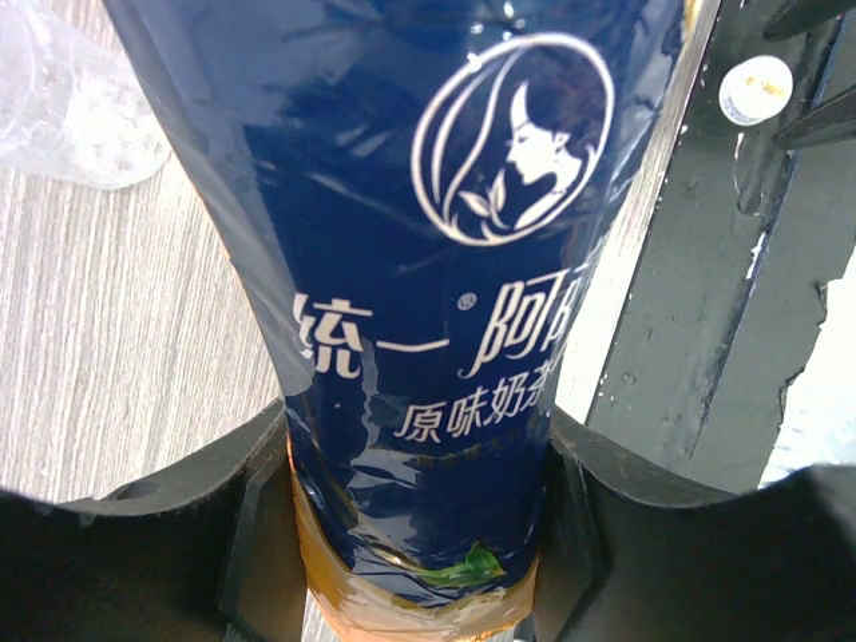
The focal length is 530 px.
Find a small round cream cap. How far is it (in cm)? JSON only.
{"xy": [756, 90], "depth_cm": 25.1}
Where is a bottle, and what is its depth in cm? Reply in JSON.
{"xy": [411, 167], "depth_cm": 5.0}
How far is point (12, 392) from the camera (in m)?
0.290
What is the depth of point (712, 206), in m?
0.271
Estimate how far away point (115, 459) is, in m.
0.294
